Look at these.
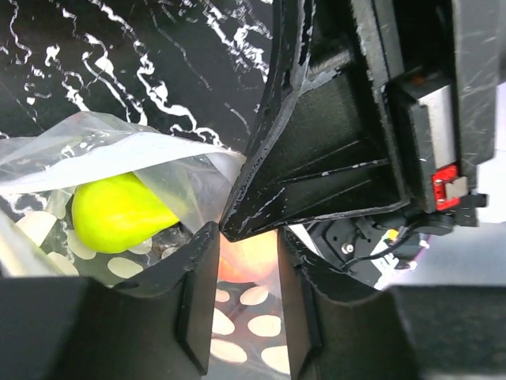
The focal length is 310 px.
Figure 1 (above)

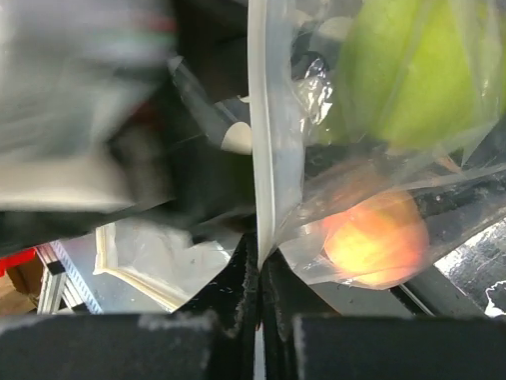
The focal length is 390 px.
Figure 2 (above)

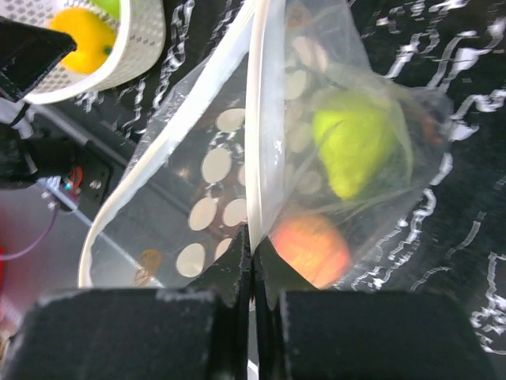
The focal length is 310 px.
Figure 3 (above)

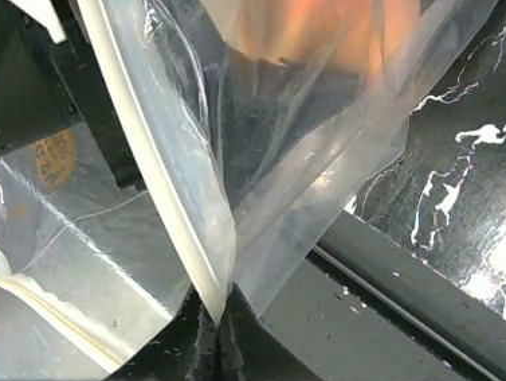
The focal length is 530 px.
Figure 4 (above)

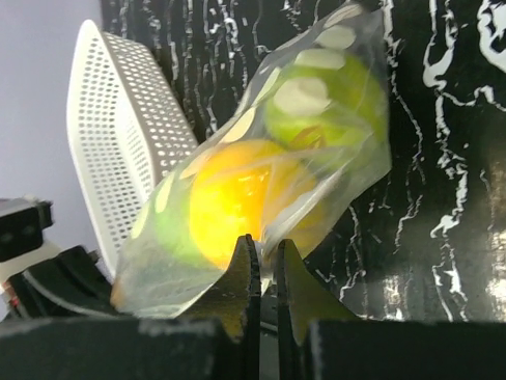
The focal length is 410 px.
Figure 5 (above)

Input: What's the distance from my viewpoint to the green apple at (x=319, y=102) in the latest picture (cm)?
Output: 20.6 cm
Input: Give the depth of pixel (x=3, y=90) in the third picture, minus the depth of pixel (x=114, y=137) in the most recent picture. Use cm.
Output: -47.8 cm
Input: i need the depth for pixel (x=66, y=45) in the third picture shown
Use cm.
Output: 28.8 cm
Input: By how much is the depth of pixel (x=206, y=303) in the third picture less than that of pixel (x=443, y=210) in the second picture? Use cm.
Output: 24.2 cm
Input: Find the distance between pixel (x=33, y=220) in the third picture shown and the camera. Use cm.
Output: 58.9 cm
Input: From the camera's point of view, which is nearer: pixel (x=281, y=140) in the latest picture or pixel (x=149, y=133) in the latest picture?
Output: Pixel (x=281, y=140) in the latest picture
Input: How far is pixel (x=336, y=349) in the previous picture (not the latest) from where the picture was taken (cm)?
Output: 34.6 cm
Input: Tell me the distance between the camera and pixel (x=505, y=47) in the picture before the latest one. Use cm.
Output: 26.2 cm
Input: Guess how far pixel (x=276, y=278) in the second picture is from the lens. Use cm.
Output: 9.8 cm
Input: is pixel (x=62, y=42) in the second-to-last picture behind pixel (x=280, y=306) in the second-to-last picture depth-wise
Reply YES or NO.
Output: NO
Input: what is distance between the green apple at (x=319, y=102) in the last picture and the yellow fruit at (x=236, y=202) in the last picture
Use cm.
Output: 6.8 cm
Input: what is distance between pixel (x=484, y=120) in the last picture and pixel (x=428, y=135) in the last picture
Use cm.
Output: 3.8 cm
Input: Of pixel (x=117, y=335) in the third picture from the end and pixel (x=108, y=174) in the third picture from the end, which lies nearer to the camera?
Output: Pixel (x=117, y=335) in the third picture from the end
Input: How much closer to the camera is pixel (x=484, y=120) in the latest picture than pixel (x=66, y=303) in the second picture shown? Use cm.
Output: 55.2 cm
